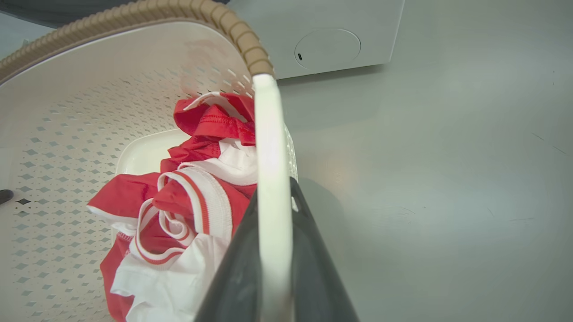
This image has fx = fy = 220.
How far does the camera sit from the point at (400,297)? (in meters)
approx. 0.249 m
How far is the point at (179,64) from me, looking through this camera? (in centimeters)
approx. 18.8 cm
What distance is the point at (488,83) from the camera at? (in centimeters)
approx. 26.1 cm
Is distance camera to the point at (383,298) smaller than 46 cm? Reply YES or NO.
YES
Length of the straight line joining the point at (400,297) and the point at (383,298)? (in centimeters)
approx. 1.9 cm
